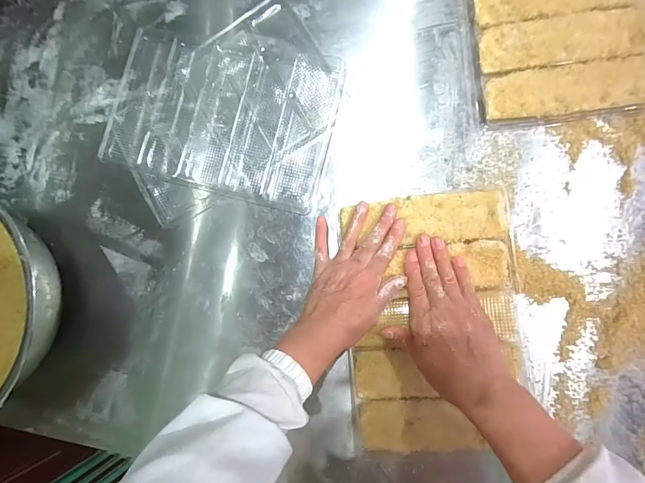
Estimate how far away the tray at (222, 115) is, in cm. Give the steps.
Opposite edges: (106, 125), (334, 125)
Physical size ≈ 31.7 cm
Apparent size = 334 - 106 = 228 px
Focal length ≈ 360 px
Depth = focal length × physical size / apparent size = 360 × 31.7 / 228 = 50.1 cm
